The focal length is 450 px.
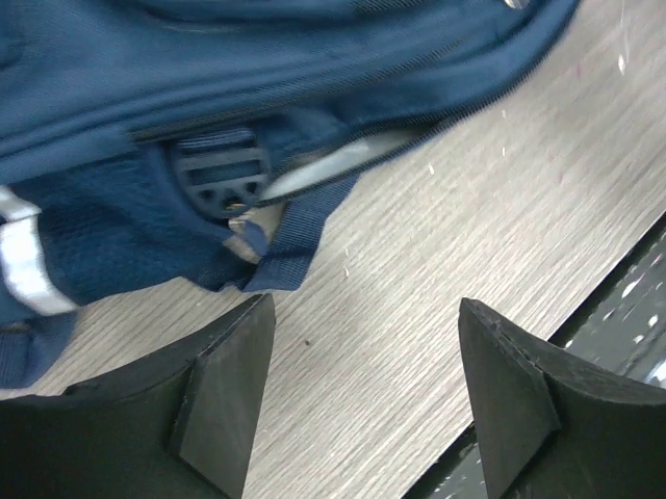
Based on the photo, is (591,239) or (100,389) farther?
(591,239)

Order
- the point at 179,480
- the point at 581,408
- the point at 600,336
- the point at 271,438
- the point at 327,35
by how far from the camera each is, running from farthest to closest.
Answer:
the point at 600,336 → the point at 271,438 → the point at 327,35 → the point at 179,480 → the point at 581,408

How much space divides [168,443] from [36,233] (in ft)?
0.41

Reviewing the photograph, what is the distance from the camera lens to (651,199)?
11.29 inches

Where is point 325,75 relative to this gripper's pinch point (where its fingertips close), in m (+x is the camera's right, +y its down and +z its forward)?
(-0.013, -0.077, 0.002)

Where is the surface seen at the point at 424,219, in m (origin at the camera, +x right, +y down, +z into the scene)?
(0.054, -0.017, 0.259)

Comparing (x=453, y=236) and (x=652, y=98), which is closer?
(x=453, y=236)

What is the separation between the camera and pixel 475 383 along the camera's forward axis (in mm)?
121

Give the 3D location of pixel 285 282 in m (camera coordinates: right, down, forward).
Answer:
(-0.023, 0.017, 0.230)

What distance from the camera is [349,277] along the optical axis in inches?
9.86

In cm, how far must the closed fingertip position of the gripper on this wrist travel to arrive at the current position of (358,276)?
10.3

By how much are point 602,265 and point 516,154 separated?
0.09 m

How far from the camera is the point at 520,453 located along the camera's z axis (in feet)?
0.28

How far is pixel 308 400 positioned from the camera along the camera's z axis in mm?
244

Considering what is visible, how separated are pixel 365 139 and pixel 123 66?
3.68 inches

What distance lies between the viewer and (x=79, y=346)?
228 mm

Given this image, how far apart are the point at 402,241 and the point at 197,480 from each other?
0.615 ft

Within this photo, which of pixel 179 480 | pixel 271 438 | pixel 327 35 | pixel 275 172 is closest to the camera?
pixel 179 480

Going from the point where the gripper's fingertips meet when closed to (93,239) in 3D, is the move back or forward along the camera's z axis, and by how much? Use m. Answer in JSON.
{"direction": "forward", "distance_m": 0.021}

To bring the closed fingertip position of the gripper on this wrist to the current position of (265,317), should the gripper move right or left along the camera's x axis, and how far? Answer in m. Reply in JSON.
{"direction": "left", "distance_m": 0.031}

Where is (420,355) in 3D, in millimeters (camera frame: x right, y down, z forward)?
(51, 61, 255)

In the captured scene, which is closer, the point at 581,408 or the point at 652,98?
the point at 581,408

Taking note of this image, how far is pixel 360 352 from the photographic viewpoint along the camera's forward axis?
250 mm

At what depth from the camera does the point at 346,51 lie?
150 millimetres

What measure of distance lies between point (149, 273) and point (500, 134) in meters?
0.21

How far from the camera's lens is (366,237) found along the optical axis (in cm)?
25.3

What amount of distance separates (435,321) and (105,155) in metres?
0.19
